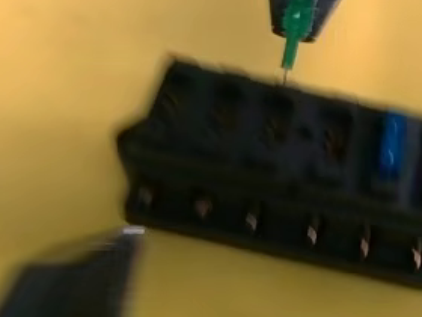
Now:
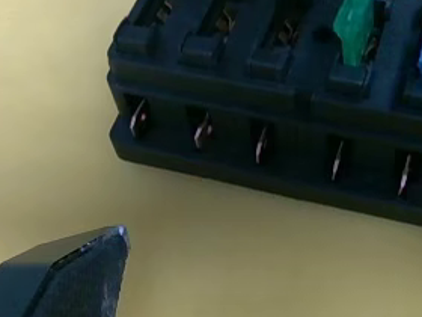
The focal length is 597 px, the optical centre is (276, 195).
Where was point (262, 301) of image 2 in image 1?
out of view
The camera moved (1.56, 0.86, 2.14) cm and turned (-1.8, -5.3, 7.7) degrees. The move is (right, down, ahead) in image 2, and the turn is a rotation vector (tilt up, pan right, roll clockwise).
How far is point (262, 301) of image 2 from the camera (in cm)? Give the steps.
Same point in image 1: out of view, so can't triangulate
Estimated depth ~ 13.2 cm
